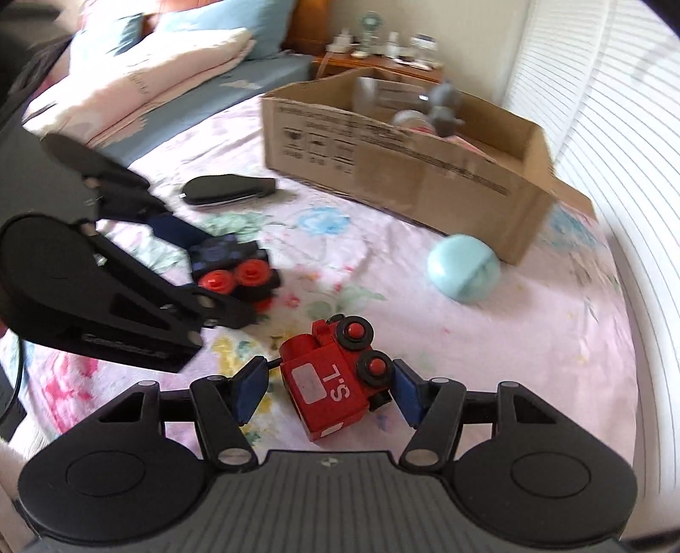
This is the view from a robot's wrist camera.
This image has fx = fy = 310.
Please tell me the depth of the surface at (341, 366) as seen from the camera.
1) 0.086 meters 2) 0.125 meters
2) 0.125 meters
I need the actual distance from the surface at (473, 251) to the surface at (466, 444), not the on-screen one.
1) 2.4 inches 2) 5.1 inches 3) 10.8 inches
2) 5.1 inches
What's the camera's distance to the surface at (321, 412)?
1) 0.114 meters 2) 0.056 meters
1) 0.114 meters
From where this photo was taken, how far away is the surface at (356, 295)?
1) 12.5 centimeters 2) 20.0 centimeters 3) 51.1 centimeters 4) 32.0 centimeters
2) 20.0 centimeters
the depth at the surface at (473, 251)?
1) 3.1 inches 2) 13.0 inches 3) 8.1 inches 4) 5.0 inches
3) 8.1 inches
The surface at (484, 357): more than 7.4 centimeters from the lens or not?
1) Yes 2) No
1) Yes
